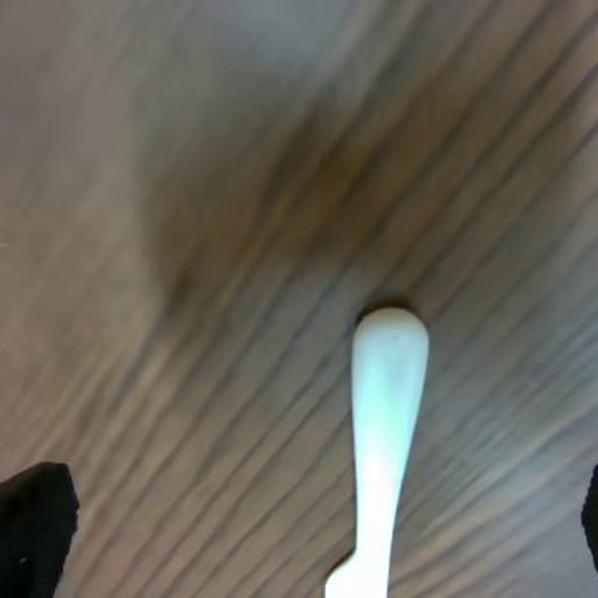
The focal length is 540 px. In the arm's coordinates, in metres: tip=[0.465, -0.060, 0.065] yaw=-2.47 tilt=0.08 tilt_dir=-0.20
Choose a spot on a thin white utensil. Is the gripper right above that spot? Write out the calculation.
Thin white utensil: at (389, 351)
Going straight down, the gripper lands at: (334, 325)
Offset right in the picture ≈ 0.017 m
Offset up in the picture ≈ -0.006 m
Picture right, in the arm's axes = (cos(yaw), sin(yaw)) = (cos(-2.47), sin(-2.47)) = (-0.783, -0.622)
Picture up, in the arm's axes = (-sin(yaw), cos(yaw)) = (0.622, -0.783)
Move = offset right × picture right + offset up × picture up = 0.017 × (-0.783, -0.622) + (-0.006) × (0.622, -0.783) = (-0.017, -0.006) m
Target = tip + move = (0.465, -0.060) + (-0.017, -0.006) = (0.448, -0.066) m
Distance to move = √((-0.017)² + (-0.006)²) = 0.018 m
Lined up (within 0.02 m)? 0.018 < 0.02, so yes
